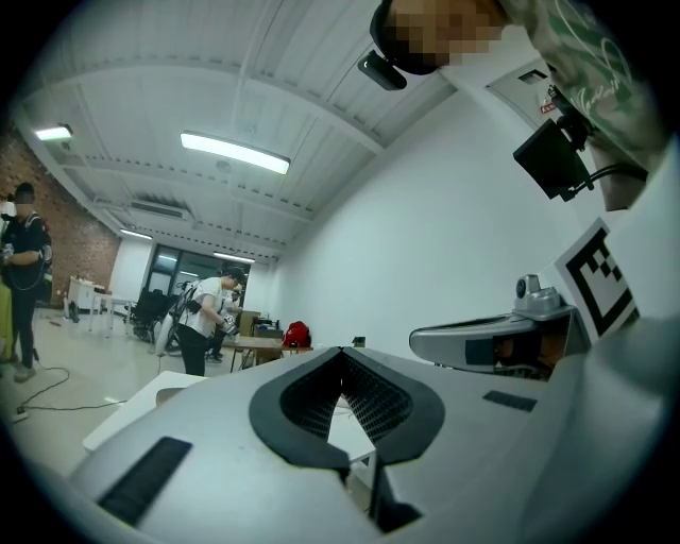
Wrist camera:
Q1. From the camera, how far is the point at (x=398, y=155), in feet?
A1. Its depth is about 4.0 ft.

Q2. From the camera, how far is the point at (x=320, y=333), in feet?
A2. Its depth is about 5.7 ft.

Q3. From the camera, how far is the point at (x=324, y=248), in feet?
A3. Its depth is about 7.0 ft.

Q4. From the camera, how far is the point at (x=469, y=200), in feet?
A4. Its depth is about 2.2 ft.

Q5. From the camera, how far is the point at (x=423, y=150), in feet?
A5. Its depth is about 3.2 ft.

Q6. From the camera, how far is the point at (x=377, y=233), in feet?
A6. Its depth is about 4.2 ft.

